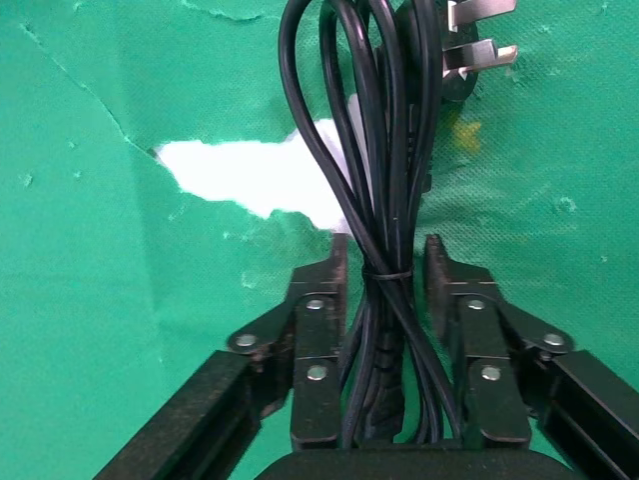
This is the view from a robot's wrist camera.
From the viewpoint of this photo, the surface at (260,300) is 210 mm away.
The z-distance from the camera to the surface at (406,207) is 145 mm.
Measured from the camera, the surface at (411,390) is 189 mm away.
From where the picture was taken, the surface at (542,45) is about 151 mm away.
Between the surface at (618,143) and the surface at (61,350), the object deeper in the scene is the surface at (61,350).
